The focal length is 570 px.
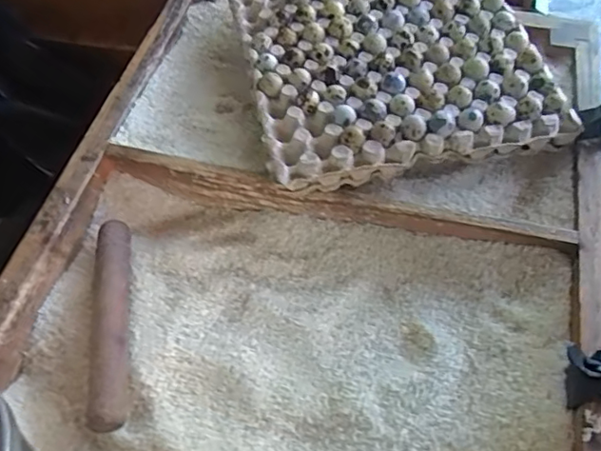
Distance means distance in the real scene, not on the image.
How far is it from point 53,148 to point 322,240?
0.501 m

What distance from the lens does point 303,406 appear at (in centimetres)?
51.2

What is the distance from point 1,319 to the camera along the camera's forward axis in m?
0.499

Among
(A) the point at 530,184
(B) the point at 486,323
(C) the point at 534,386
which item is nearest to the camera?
(C) the point at 534,386

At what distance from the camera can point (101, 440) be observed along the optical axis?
49.1cm

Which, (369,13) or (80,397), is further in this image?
(369,13)

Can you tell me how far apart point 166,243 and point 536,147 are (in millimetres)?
385

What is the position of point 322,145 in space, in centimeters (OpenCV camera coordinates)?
(2.2, -7.9, 55.1)

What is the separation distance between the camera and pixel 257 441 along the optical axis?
1.616 feet

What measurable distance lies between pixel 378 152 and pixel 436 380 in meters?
0.211

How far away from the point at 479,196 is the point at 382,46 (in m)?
0.192

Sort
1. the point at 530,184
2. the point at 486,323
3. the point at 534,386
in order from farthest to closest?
the point at 530,184 > the point at 486,323 > the point at 534,386

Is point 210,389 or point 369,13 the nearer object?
point 210,389

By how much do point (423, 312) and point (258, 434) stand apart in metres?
0.188

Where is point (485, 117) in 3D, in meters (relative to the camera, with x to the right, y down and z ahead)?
(0.182, -0.107, 0.554)

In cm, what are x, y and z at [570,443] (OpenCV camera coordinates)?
(20.7, 16.7, 44.6)

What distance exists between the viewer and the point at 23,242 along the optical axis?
53.4cm

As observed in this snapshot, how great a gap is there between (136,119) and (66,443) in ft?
1.085

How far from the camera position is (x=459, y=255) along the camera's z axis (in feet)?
1.802

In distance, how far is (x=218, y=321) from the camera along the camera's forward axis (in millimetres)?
548

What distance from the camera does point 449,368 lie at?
1.683 feet

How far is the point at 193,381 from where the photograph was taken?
1.688 ft
